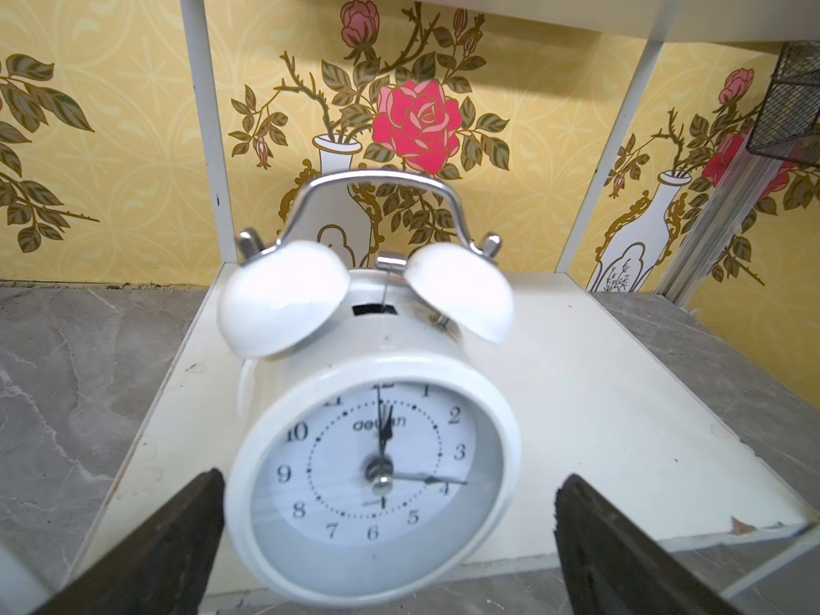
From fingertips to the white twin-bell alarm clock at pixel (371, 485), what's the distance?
0.5 cm

